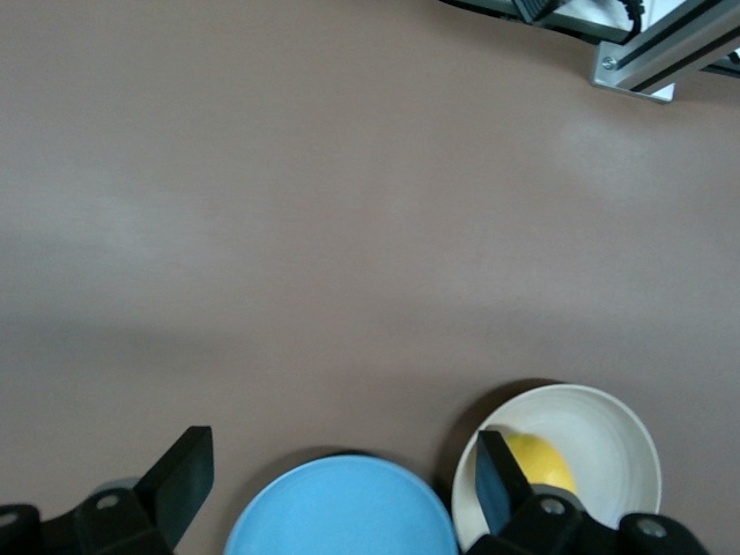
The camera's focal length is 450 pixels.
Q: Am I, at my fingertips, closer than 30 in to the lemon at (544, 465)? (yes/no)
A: yes
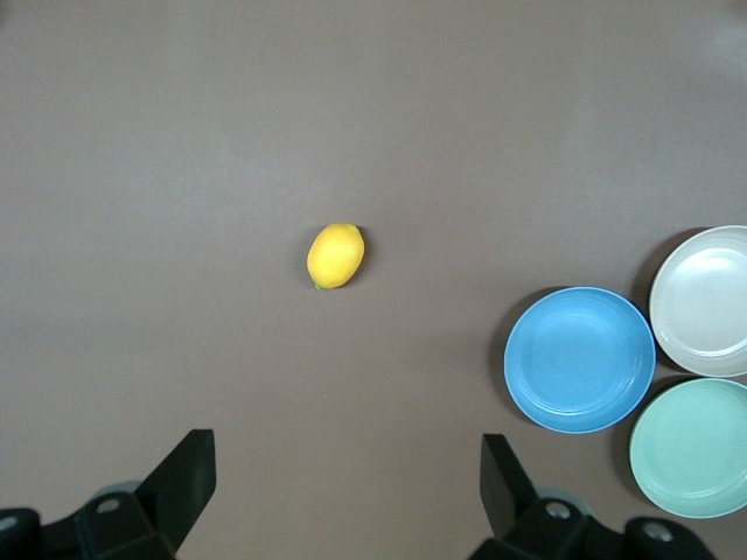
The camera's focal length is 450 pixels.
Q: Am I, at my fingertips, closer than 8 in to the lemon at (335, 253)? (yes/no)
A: no
